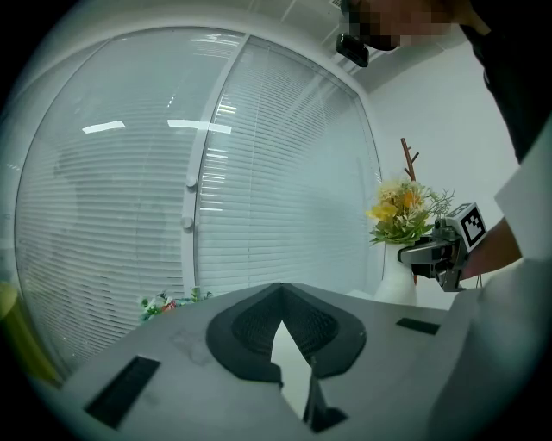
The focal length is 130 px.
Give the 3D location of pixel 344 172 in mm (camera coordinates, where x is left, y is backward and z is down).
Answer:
(-331, -576, -235)

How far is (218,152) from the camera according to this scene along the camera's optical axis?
0.351 meters

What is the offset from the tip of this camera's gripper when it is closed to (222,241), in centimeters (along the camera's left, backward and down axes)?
(16.1, -23.5, 0.6)

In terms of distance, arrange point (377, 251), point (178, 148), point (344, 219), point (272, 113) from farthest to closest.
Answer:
1. point (377, 251)
2. point (344, 219)
3. point (272, 113)
4. point (178, 148)

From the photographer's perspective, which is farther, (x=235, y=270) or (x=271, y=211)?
(x=271, y=211)

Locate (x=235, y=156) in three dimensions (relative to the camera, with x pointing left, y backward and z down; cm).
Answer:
(12.8, -37.2, -20.0)

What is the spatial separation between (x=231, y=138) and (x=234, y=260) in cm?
38.3

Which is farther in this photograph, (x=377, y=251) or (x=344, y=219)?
(x=377, y=251)

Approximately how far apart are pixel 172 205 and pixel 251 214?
22.5 centimetres

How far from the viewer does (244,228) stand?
37.3 cm

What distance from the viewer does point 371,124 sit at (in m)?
0.785

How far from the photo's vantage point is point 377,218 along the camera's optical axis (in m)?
0.206

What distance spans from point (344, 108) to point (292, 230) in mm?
932

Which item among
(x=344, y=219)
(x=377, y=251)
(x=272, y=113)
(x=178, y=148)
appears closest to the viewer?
(x=178, y=148)

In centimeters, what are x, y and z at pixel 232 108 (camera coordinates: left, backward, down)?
(16.1, -36.9, -40.6)

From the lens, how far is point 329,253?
501mm

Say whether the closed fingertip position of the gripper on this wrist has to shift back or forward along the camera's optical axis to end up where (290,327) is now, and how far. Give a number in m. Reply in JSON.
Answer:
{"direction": "back", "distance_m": 0.025}

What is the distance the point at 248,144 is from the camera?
0.390 m

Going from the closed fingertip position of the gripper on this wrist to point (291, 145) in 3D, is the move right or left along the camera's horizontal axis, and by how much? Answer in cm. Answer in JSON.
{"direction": "right", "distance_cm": 4.9}

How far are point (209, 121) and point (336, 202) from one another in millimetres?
578

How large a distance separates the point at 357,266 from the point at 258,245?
21.13 inches

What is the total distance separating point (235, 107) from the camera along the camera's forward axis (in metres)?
0.374

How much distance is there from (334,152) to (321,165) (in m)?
0.142

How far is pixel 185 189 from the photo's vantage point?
0.308m

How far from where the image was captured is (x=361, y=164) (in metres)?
0.660

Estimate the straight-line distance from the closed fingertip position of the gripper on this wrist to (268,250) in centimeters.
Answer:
29.3

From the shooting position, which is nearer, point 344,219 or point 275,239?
point 275,239
